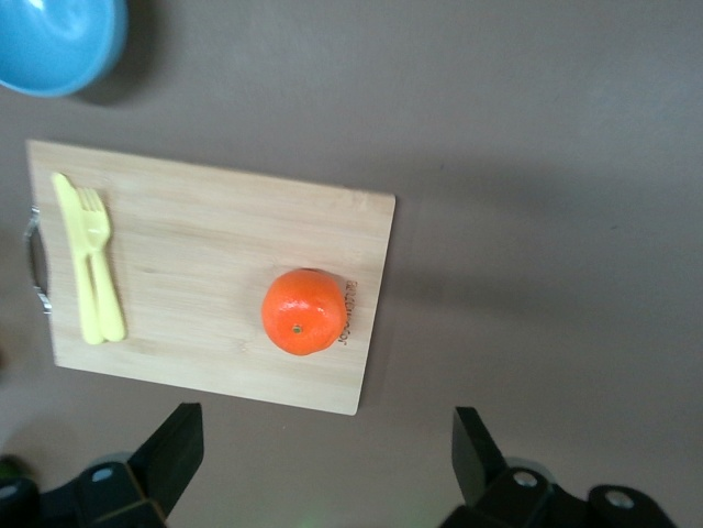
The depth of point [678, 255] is 39.3 centimetres.
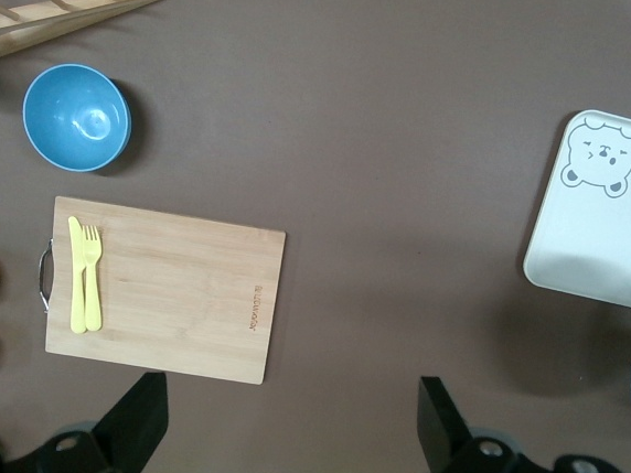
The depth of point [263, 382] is 66.6 centimetres.
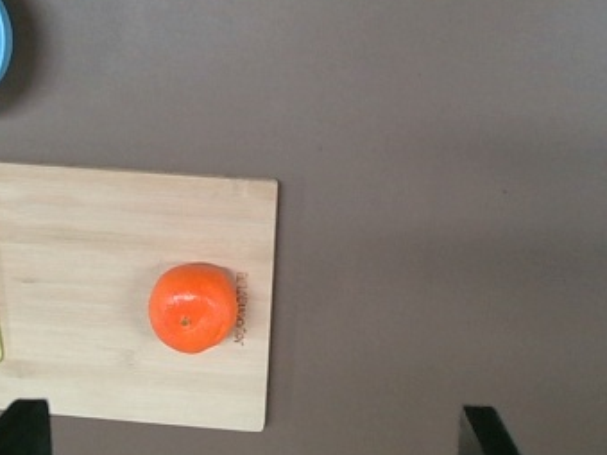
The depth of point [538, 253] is 62.8 centimetres.
